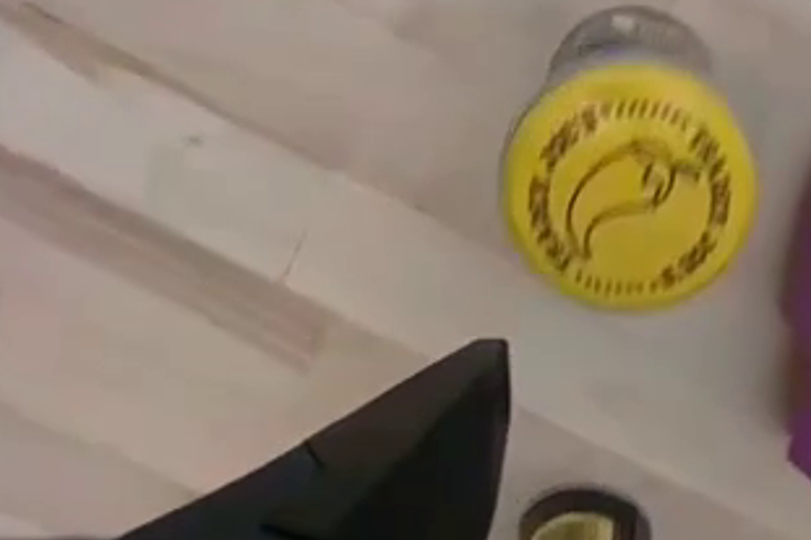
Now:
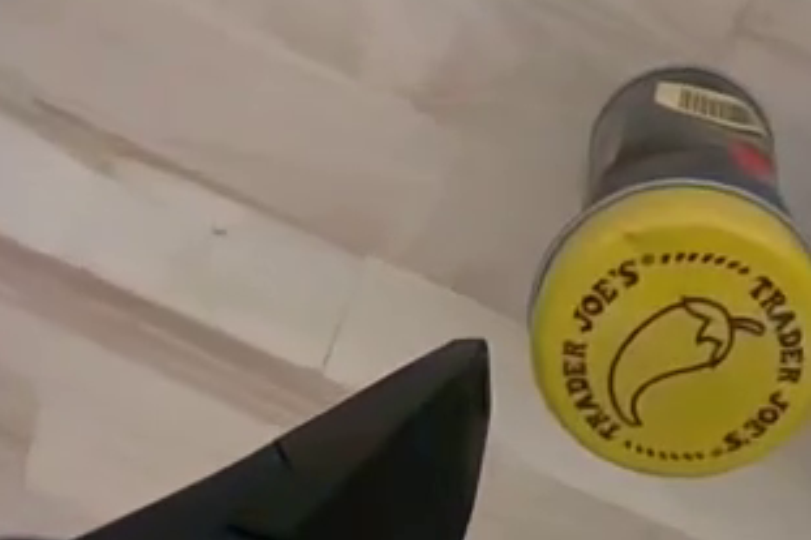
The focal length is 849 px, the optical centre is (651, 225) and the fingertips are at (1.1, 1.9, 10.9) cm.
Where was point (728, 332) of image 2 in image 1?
[670, 175]
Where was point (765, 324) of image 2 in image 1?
[700, 170]
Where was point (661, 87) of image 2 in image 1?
[616, 19]
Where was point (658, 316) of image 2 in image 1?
[612, 158]
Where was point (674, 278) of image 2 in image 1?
[627, 124]
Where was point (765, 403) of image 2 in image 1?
[696, 242]
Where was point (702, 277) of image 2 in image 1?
[651, 125]
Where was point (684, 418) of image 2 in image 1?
[628, 253]
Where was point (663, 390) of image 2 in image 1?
[612, 225]
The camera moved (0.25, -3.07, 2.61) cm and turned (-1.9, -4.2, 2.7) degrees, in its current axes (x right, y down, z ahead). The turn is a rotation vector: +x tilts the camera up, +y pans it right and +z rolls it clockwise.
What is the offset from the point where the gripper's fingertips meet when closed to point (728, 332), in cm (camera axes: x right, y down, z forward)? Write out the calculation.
Match in image 1: (670, 175)
Lens distortion: small
With the camera's turn undone = (670, 175) rotated by (1.9, 4.2, -2.7) degrees = (730, 144)
Parallax in y = 144 - 332 = -188 px
Pixels from centre = 144 - 225 = -81 px
Depth = (focal length * move down - pixels from centre * move ahead) / parallax = (849 * (-3.07) - (-81) * 2.61) / (-188) = (-2606.43 - (-211.41)) / (-188) = -2395.02 / (-188) = 12.7 cm
Right of the camera = (x - centre x) * depth / focal length = (728 - 651) * 12.7 / 849 = 1.2 cm
Down from the camera = (y - centre y) * depth / focal length = (332 - 225) * 12.7 / 849 = 1.6 cm
From the fingertips = (right, down, depth) - fingertips = (1.2, 1.6, 12.7) - (1.1, 1.9, 10.9) = (0.1, -0.3, 1.8) cm
Between the fingers? no
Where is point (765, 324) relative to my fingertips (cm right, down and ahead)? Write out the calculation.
Match in image 1: (700, 170)
Lens distortion: small
With the camera's turn undone = (700, 170) rotated by (1.9, 4.2, -2.7) degrees = (760, 137)
Parallax in y = 137 - 324 = -187 px
Pixels from centre = 137 - 225 = -88 px
Depth = (focal length * move down - pixels from centre * move ahead) / parallax = (849 * (-3.07) - (-88) * 2.61) / (-187) = (-2606.43 - (-229.68)) / (-187) = -2376.75 / (-187) = 12.7 cm
Right of the camera = (x - centre x) * depth / focal length = (765 - 651) * 12.7 / 849 = 1.7 cm
Down from the camera = (y - centre y) * depth / focal length = (324 - 225) * 12.7 / 849 = 1.5 cm
From the fingertips = (right, down, depth) - fingertips = (1.7, 1.5, 12.7) - (1.1, 1.9, 10.9) = (0.6, -0.4, 1.8) cm
Between the fingers? no
